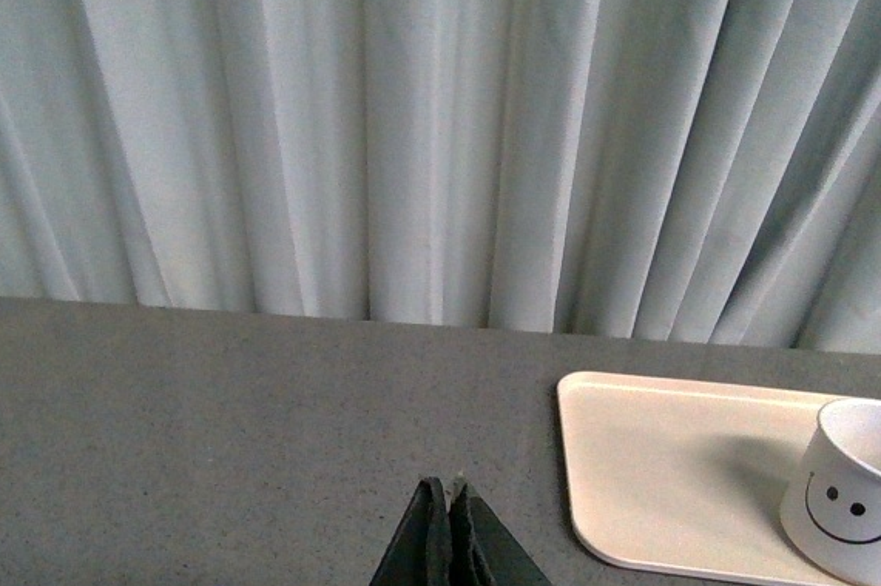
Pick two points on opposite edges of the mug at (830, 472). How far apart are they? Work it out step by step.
True size ≈ 10.4 cm
Opposite edges: (830, 403), (830, 571)
Size in the image = 571 − 403 = 168 px
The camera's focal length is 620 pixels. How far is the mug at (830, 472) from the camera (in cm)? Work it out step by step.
Distance from the camera = focal length × true size / size in the image = 620 × 10.4 / 168 = 38.4 cm
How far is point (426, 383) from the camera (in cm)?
58.3
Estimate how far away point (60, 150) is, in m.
0.630
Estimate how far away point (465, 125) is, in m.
0.580
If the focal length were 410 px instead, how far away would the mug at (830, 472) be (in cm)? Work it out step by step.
Distance from the camera = focal length × true size / size in the image = 410 × 10.4 / 168 = 25.4 cm
